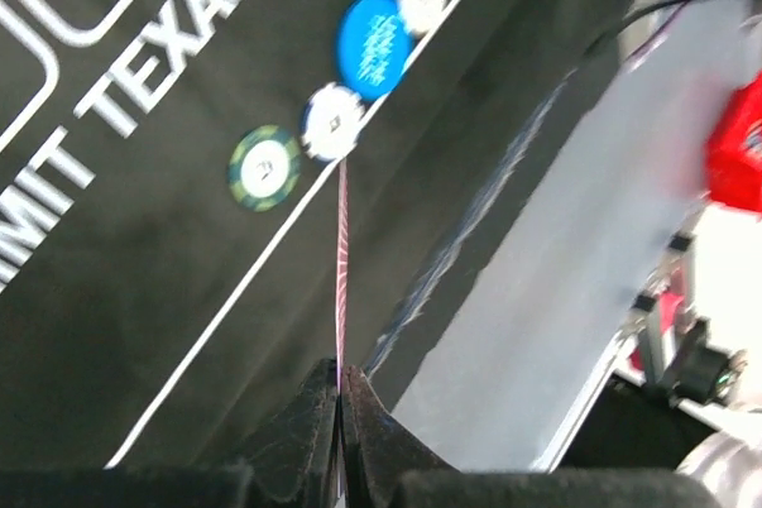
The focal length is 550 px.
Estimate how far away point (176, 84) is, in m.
0.23
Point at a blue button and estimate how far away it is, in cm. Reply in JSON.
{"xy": [373, 37], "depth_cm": 28.4}
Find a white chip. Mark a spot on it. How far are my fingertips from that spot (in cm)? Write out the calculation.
Where the fingertips would meet: at (337, 373), depth ≈ 14.9 cm
White chip: at (331, 116), depth ≈ 28.8 cm
Forward = object depth - fingertip depth = 28.8 - 14.9 = 13.9 cm
Right of the fingertips ≈ -0.5 cm
Down from the fingertips ≈ -11.9 cm
Straight-line distance = √(forward² + right² + down²) = √(13.9² + (-0.5)² + (-11.9)²) = 18.3 cm
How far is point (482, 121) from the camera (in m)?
0.38
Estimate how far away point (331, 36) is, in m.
0.27
